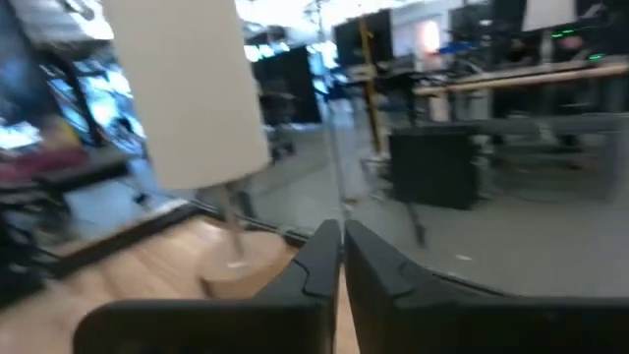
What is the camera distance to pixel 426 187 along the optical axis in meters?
2.433

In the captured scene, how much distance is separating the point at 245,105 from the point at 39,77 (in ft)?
2.483

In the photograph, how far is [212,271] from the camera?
47.6 centimetres

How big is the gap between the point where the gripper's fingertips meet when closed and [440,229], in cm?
224.3

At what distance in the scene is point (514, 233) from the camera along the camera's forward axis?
76.29 inches

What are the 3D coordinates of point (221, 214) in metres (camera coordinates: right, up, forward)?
(-0.206, -0.082, 0.732)

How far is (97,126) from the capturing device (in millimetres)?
1300

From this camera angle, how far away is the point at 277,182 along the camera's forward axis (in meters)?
3.830

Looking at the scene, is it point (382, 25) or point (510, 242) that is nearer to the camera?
point (510, 242)

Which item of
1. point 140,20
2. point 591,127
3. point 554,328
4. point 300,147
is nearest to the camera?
point 554,328

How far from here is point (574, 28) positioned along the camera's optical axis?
2.200 metres

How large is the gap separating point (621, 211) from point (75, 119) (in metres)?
2.953

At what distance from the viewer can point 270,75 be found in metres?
4.814

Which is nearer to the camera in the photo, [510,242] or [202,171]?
[202,171]

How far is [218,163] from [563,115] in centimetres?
267.8

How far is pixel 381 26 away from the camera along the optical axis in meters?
3.001

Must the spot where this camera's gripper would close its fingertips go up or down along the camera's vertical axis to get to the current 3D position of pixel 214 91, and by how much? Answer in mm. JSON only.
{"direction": "up", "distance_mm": 122}

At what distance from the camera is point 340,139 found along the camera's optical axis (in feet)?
13.897

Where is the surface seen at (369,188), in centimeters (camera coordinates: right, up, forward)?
(55.8, -8.9, 311.6)

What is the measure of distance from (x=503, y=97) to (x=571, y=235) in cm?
117.9

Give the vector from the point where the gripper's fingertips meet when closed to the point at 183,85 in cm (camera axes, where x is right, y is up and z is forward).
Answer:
(-15.9, 12.7, 25.9)

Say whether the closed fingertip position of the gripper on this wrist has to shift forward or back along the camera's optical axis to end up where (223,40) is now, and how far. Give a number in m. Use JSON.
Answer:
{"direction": "forward", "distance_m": 0.264}

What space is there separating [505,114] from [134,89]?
280.3 centimetres

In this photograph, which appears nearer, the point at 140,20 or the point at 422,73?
the point at 140,20

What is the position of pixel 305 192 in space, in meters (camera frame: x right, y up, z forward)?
(-0.068, -0.136, 3.345)

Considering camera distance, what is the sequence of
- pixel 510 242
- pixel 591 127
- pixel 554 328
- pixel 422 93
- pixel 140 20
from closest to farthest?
pixel 554 328 < pixel 140 20 < pixel 510 242 < pixel 591 127 < pixel 422 93

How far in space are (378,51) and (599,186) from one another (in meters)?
2.089
